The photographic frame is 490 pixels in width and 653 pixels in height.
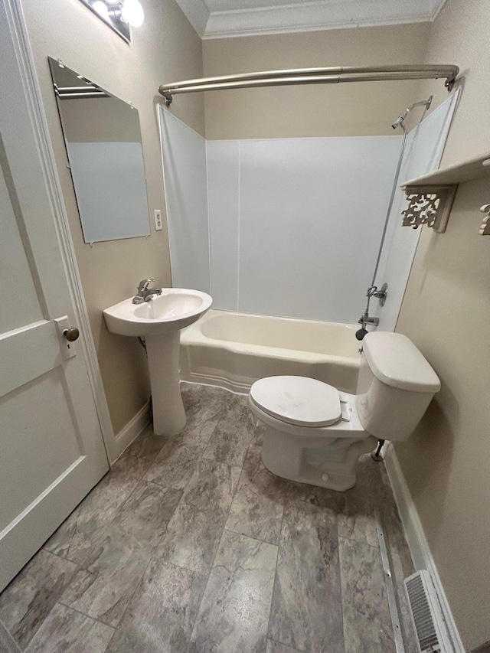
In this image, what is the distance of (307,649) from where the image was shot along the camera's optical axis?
793mm

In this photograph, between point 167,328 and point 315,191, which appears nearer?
point 167,328

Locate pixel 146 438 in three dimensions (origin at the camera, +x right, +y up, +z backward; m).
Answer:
(-0.60, -0.69, -1.57)

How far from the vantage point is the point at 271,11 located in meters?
1.68

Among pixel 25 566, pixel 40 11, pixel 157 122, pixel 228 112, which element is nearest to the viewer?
pixel 40 11

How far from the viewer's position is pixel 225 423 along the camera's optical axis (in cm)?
169

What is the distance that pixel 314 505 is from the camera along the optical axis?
1200 mm

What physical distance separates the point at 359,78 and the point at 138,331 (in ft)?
5.28

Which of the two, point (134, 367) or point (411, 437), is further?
point (134, 367)

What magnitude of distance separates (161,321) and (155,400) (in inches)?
23.7

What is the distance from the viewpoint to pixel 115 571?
963 millimetres

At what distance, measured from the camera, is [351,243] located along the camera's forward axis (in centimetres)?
213

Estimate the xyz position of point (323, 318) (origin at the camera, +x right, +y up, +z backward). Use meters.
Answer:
(0.73, 0.07, -2.38)

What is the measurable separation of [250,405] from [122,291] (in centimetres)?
90

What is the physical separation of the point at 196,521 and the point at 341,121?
2.66 m

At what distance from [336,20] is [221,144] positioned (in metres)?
1.03

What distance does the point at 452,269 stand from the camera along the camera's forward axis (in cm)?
102

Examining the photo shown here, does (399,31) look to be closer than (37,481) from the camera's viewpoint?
No

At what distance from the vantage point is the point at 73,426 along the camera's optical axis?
111 centimetres

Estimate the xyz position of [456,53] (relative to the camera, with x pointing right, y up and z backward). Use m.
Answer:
(1.01, 1.30, -1.22)

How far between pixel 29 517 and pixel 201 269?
6.20 feet

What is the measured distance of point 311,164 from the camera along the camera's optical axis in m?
2.03

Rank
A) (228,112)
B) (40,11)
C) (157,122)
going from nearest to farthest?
1. (40,11)
2. (157,122)
3. (228,112)
